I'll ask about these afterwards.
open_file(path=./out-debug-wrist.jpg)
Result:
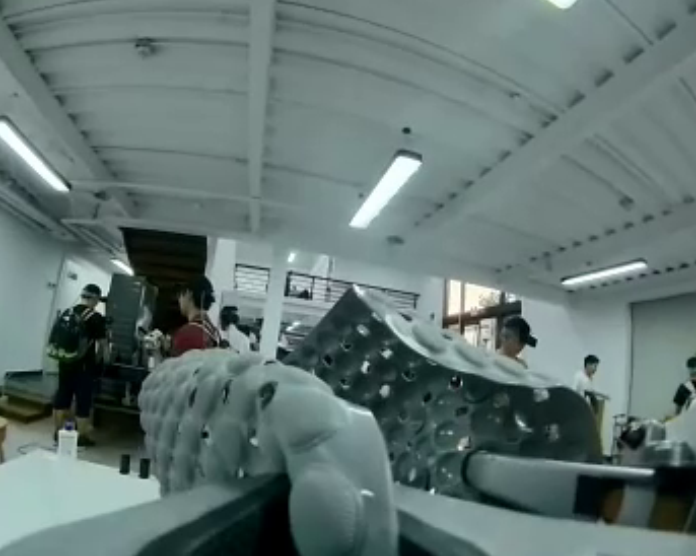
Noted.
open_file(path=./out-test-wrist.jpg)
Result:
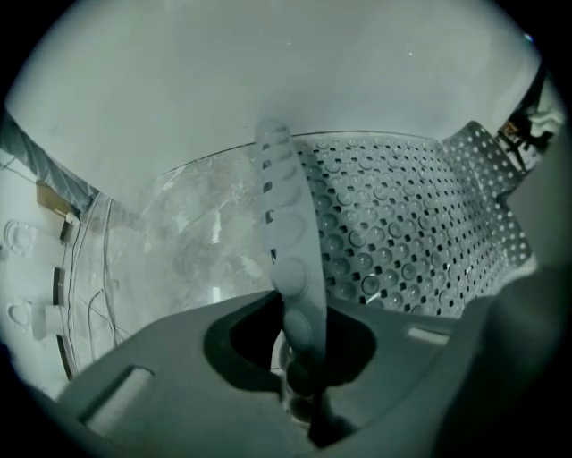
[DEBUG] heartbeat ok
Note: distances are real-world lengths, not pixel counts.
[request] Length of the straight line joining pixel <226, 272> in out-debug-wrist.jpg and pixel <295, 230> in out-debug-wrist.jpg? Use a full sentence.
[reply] Going straight from pixel <226, 272> in out-debug-wrist.jpg to pixel <295, 230> in out-debug-wrist.jpg covers 1.20 m.
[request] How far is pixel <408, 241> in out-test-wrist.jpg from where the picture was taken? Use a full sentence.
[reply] Relative to the camera, pixel <408, 241> in out-test-wrist.jpg sits at a depth of 0.13 m.
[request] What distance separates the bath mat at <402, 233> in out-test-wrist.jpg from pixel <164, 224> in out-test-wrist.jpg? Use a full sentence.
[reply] In the real scene, the bath mat at <402, 233> in out-test-wrist.jpg and pixel <164, 224> in out-test-wrist.jpg are separated by 0.36 m, point to point.
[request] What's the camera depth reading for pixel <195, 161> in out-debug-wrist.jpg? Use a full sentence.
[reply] The depth of pixel <195, 161> in out-debug-wrist.jpg is 2.82 m.
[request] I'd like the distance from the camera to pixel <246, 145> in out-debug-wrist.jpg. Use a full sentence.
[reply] Pixel <246, 145> in out-debug-wrist.jpg appears at a camera distance of 2.63 m.
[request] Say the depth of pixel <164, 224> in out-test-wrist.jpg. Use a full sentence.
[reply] The range from the camera to pixel <164, 224> in out-test-wrist.jpg is 0.18 m.
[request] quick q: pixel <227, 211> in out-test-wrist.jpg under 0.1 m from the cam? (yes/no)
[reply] no
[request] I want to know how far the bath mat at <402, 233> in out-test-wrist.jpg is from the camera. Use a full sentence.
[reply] The camera sees the bath mat at <402, 233> in out-test-wrist.jpg at a depth of 0.14 m.
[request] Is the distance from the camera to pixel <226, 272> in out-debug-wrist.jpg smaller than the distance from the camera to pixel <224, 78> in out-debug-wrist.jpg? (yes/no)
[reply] no
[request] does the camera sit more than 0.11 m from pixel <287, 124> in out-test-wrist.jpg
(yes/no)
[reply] yes
